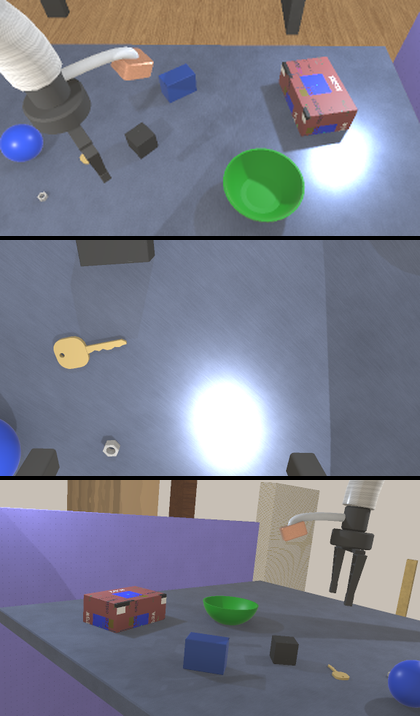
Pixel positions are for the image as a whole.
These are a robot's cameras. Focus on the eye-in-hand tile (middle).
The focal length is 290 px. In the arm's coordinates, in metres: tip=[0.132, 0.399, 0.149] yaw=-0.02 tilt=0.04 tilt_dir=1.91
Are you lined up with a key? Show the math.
Key: at (80, 350)
Spot straight below the gripper: (176, 354)
Error right in the picture ≈ -0.075 m
Error up in the picture ≈ 0.002 m
Picture right, in the arm's axes = (cos(yaw), sin(yaw)) = (cos(-0.02), sin(-0.02)) = (1.000, -0.020)
Picture up, in the arm's axes = (-sin(yaw), cos(yaw)) = (0.020, 1.000)
Move = error right × picture right + error up × picture up = -0.075 × (1.000, -0.020) + 0.002 × (0.020, 1.000) = (-0.075, 0.004) m
Goal = tip + move = (0.132, 0.399) + (-0.075, 0.004) = (0.057, 0.403) m
Length of the move = √((-0.075)² + 0.004²) = 0.075 m
Lined up (within 0.02 m)? 0.075 ≥ 0.02, so no
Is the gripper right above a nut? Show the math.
Nut: at (111, 451)
Spot straight below the gripper: (176, 354)
Error right in the picture ≈ -0.058 m
Error up in the picture ≈ -0.097 m
Picture right, in the arm's axes = (cos(yaw), sin(yaw)) = (cos(-0.02), sin(-0.02)) = (1.000, -0.020)
Picture up, in the arm's axes = (-sin(yaw), cos(yaw)) = (0.020, 1.000)
Move = error right × picture right + error up × picture up = -0.058 × (1.000, -0.020) + (-0.097) × (0.020, 1.000) = (-0.060, -0.096) m
Goal = tip + move = (0.132, 0.399) + (-0.060, -0.096) = (0.072, 0.303) m
Length of the move = √((-0.060)² + (-0.096)²) = 0.113 m
Lined up (within 0.02 m)? 0.113 ≥ 0.02, so no
